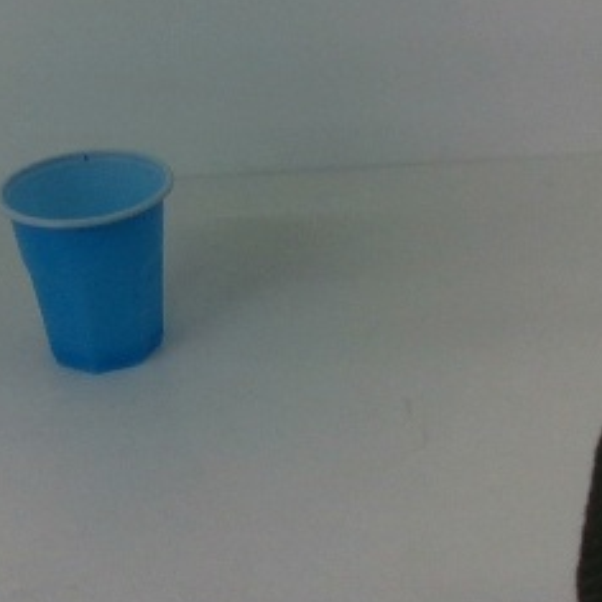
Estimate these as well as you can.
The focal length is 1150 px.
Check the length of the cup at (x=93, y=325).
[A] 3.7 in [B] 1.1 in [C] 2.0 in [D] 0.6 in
A
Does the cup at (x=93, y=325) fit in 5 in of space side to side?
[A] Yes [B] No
A
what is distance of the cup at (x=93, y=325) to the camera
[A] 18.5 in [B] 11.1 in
A
